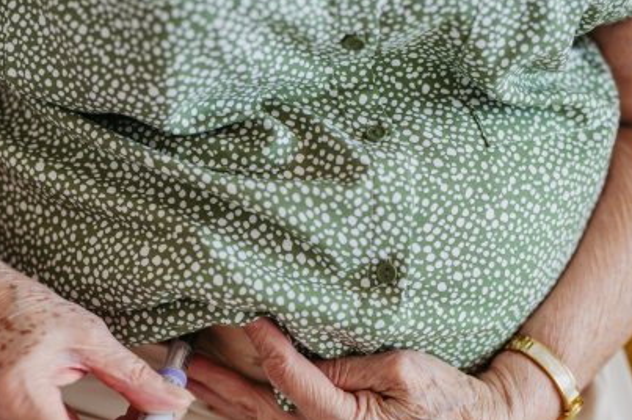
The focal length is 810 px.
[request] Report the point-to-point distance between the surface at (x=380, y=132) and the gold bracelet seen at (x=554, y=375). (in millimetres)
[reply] 161 mm
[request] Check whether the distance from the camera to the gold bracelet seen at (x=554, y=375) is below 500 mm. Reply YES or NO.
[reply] YES
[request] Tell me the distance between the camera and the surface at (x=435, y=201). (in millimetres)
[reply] 368 mm
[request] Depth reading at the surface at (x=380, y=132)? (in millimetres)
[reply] 373 mm
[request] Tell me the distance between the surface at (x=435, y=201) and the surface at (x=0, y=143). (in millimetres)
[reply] 211 mm
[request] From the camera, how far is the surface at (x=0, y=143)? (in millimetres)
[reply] 397 mm
